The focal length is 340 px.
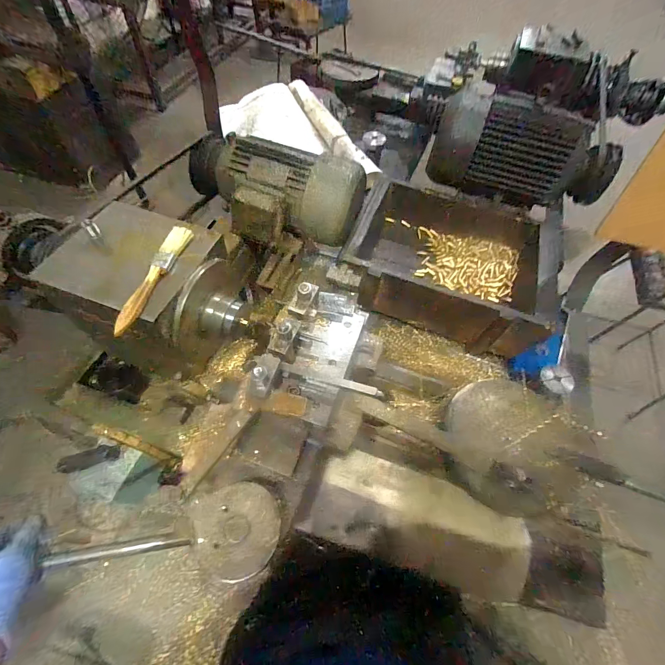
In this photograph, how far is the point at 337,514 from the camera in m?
0.535

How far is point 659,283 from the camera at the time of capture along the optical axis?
0.937m

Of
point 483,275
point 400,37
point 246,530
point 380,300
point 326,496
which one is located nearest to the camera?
point 246,530

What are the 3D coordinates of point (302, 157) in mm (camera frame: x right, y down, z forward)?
(-58, -335, 643)

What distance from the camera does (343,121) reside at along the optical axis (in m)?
1.120

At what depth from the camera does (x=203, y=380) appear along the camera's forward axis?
0.517 metres

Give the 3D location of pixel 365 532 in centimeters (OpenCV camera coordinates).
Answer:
(5.3, 31.6, 53.0)

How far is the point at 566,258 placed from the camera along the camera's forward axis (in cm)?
82.6

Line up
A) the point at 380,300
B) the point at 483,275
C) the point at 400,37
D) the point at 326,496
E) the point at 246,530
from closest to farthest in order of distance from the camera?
the point at 246,530
the point at 326,496
the point at 380,300
the point at 483,275
the point at 400,37

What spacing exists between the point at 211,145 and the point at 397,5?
1647 mm

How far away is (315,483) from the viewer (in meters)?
0.540

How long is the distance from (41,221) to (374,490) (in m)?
0.659

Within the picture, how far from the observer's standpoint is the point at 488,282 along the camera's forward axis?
2.479ft

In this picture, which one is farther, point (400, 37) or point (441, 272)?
point (400, 37)

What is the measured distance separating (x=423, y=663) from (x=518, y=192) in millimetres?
864

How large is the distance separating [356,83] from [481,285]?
785 millimetres

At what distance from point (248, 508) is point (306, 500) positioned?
0.556ft

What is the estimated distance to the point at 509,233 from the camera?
0.774m

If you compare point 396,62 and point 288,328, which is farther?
point 396,62

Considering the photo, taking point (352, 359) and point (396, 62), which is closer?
point (352, 359)

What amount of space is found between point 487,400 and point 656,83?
984mm

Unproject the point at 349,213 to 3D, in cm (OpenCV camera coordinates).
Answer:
(3.3, -23.2, 65.2)

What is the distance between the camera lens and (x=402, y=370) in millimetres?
541
